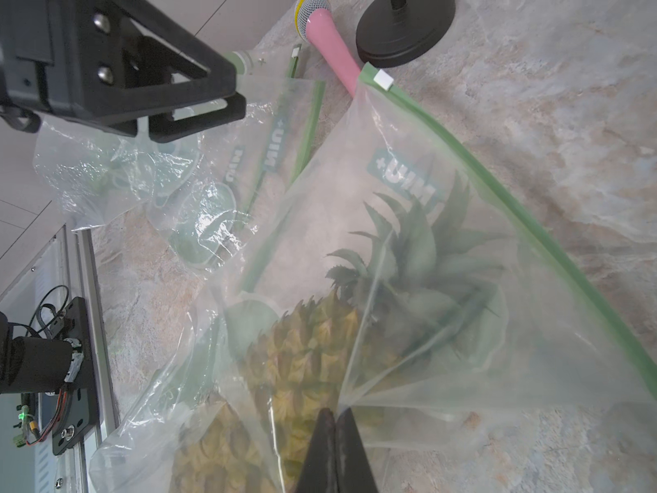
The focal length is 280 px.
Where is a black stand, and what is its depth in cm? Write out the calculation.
Position in the image: (400, 28)
Endpoints: (356, 33), (444, 33)
Apparent size = 444 − 356 = 88 px
Actual size ≈ 11.0 cm
Distance from the camera = focal length × actual size ÷ apparent size = 280 × 11.0 ÷ 88 = 35.0 cm
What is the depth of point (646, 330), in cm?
17.1
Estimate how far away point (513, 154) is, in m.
0.240
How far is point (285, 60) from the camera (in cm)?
42.5
